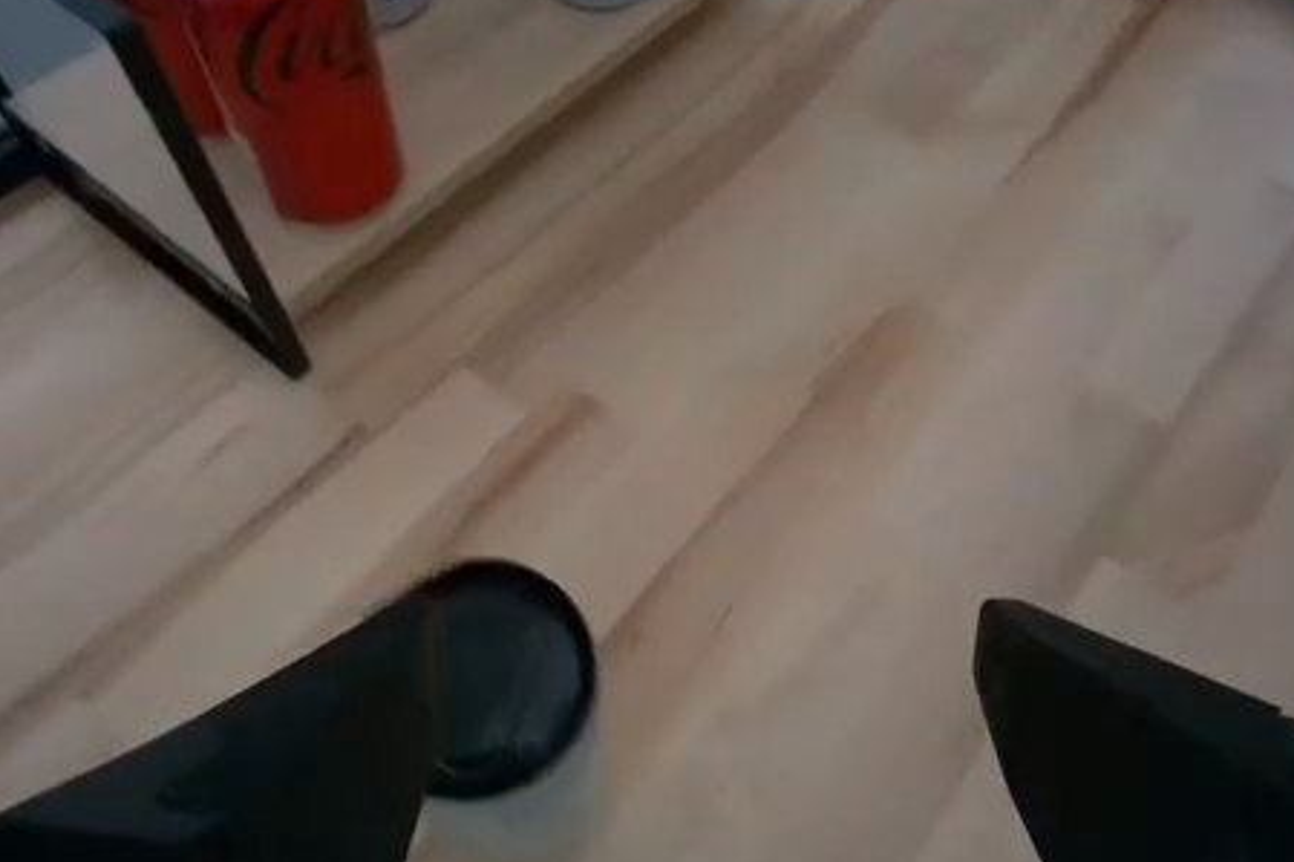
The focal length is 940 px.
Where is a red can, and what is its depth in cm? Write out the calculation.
Pixel: (309, 87)
Edges: (215, 98), (379, 64)
Size in pixels = sqrt((379 - 215)^2 + (98 - 64)^2) = 167 px
Actual size: about 6.1 cm
Distance from the camera = focal length * actual size / size in pixels = 940 * 6.1 / 167 = 34.3 cm
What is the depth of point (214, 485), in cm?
39.6
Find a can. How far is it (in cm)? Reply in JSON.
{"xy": [502, 690], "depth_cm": 20.7}
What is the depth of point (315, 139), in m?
0.359
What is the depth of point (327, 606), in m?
0.374
